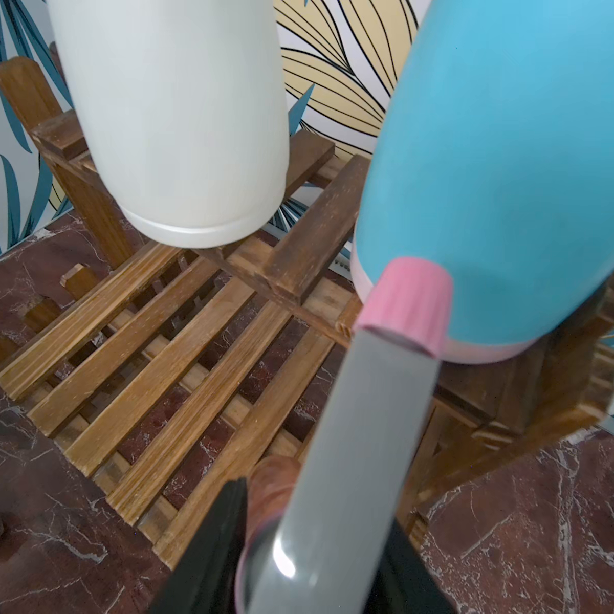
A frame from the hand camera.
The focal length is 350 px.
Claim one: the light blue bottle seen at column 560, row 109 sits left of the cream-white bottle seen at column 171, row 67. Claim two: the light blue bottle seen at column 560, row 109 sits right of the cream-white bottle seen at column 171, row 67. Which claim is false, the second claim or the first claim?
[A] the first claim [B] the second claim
[A] the first claim
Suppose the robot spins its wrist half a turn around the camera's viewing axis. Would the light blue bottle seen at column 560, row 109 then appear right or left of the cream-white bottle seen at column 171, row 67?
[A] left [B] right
[A] left
